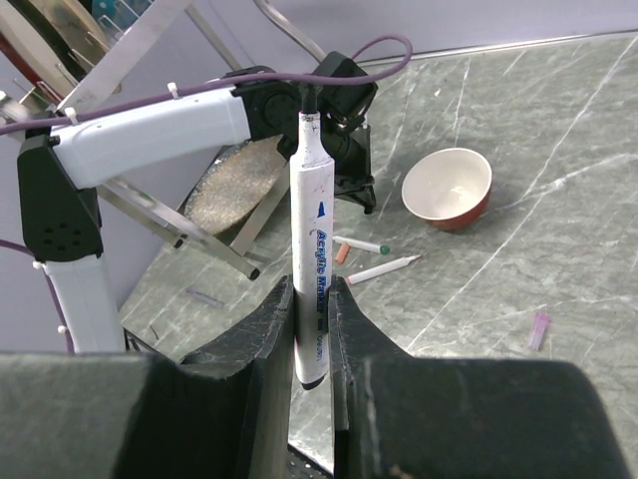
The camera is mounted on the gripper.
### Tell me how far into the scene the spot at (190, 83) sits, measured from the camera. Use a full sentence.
From where the picture was taken, the spot at (190, 83) is about 35.3 in away.

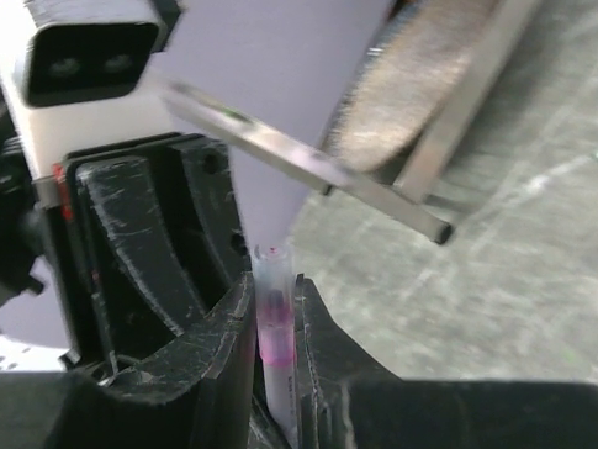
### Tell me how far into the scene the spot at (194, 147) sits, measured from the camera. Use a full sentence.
From where the picture was taken, the spot at (194, 147) is about 7.1 in away.

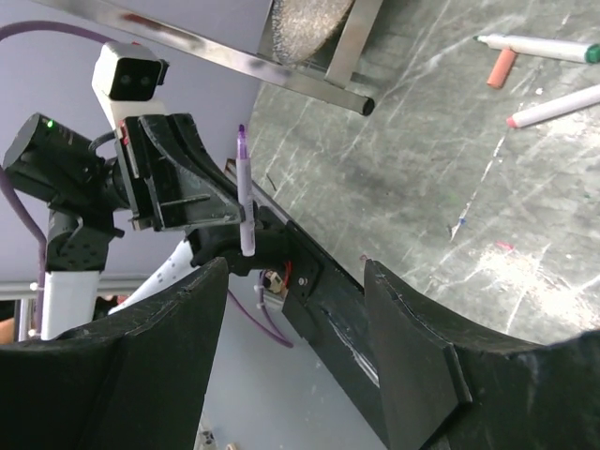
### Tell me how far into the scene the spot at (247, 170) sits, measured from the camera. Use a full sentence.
From where the picture was taken, the spot at (247, 170) is about 11.2 in away.

